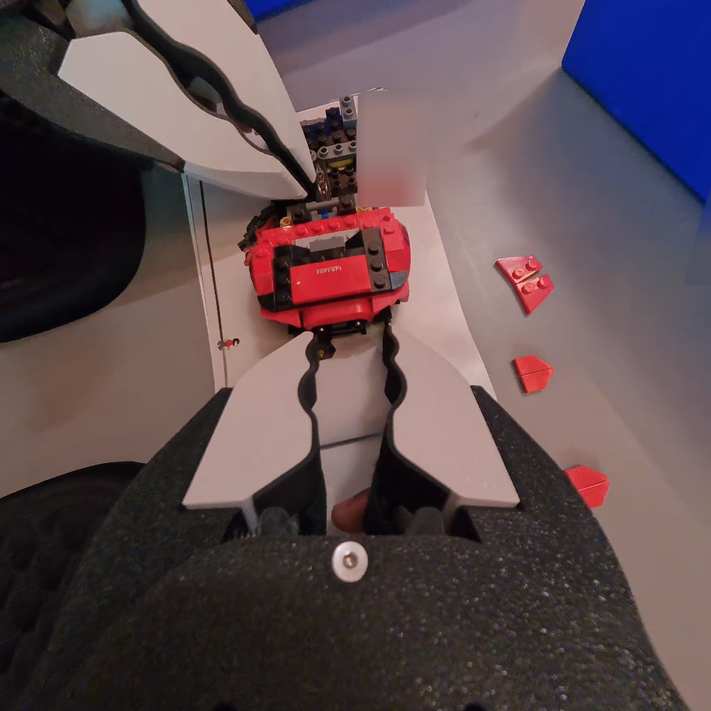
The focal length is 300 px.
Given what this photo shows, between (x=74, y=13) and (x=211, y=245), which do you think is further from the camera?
(x=211, y=245)

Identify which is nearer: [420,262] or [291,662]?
[291,662]

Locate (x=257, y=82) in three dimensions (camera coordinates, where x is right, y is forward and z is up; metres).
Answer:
(-0.041, 0.125, 0.115)

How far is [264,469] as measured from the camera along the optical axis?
6.9 centimetres

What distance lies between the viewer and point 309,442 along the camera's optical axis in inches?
2.95

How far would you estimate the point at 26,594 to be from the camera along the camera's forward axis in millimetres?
119

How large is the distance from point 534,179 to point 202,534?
206 mm

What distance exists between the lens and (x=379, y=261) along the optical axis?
0.404 feet

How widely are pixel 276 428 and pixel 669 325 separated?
0.590 feet

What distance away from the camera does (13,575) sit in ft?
0.397

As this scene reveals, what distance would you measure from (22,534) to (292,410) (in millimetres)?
142

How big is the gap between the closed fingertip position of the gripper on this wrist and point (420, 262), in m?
0.052

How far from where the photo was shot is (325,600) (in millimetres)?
45

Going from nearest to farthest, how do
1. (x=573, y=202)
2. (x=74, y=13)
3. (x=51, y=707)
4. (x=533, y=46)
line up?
(x=51, y=707) < (x=74, y=13) < (x=573, y=202) < (x=533, y=46)

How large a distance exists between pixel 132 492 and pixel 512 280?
6.47 inches

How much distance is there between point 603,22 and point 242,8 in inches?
6.50

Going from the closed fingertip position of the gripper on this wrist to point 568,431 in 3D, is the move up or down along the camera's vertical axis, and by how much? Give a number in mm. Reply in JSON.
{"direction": "down", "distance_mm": 43}

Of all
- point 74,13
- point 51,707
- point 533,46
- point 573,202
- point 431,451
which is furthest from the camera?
point 533,46

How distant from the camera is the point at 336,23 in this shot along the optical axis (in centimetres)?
19.2

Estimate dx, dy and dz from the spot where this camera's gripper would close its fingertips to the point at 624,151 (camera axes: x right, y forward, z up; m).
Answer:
(0.144, 0.014, 0.098)

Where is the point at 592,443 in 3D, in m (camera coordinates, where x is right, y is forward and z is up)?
(0.104, 0.131, -0.039)

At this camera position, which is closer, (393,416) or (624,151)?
(393,416)

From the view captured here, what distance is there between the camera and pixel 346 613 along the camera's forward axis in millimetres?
44

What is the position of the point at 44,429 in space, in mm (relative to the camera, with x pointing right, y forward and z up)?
(-159, 153, -38)

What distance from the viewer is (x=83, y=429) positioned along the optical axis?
151 mm

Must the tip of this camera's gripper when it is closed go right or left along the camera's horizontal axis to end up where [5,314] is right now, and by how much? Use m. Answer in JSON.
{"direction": "left", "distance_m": 0.177}

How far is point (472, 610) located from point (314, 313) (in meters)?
0.105
